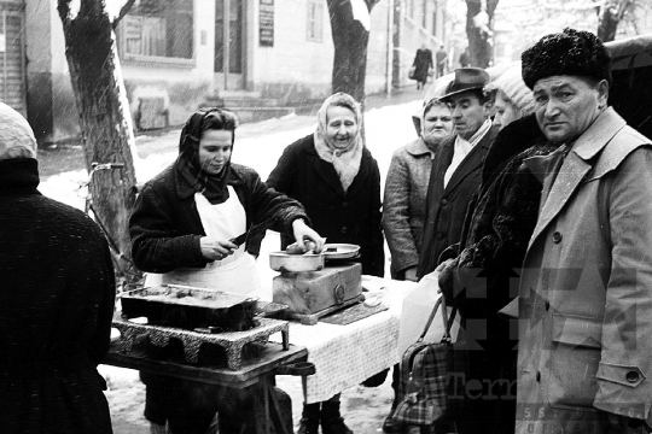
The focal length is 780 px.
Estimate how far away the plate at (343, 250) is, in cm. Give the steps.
Edges: (322, 251), (359, 251)
Real size ≈ 18.7 cm
Apparent size = 359 - 322 = 37 px
Distance from the camera = focal length * real size / apparent size = 780 * 18.7 / 37 = 394.2 cm
